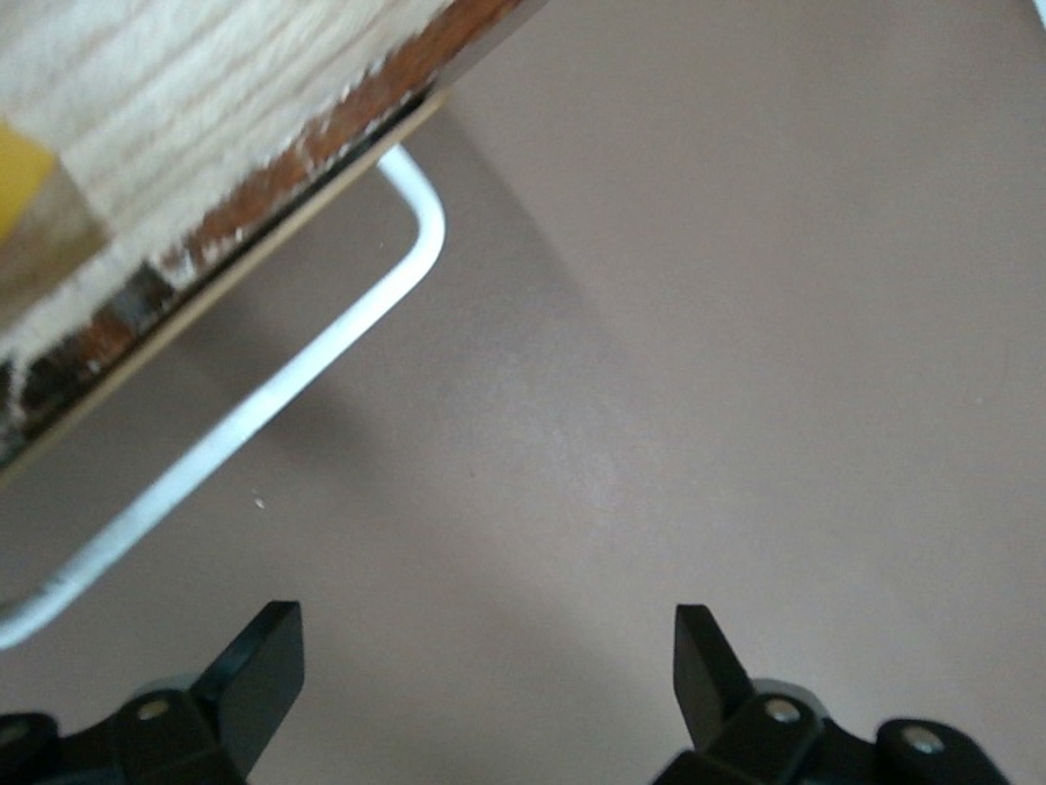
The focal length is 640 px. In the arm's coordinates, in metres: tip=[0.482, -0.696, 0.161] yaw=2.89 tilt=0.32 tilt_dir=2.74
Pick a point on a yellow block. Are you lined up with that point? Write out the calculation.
Yellow block: pixel (26, 164)
Where the gripper would land: (404, 481)
Error right in the image ≈ -0.105 m
Error up in the image ≈ 0.124 m
Image right, in the arm's axes = (cos(yaw), sin(yaw)) = (cos(2.89), sin(2.89)) = (-0.969, 0.249)
Image up, in the arm's axes = (-sin(yaw), cos(yaw)) = (-0.249, -0.969)
Move = error right × image right + error up × image up = -0.105 × (-0.969, 0.249) + 0.124 × (-0.249, -0.969) = (0.071, -0.146) m
Goal = tip + move = (0.482, -0.696) + (0.071, -0.146) = (0.553, -0.842) m
Length of the move = √(0.071² + (-0.146)²) = 0.162 m
Lined up (within 0.02 m)? 0.162 ≥ 0.02, so no
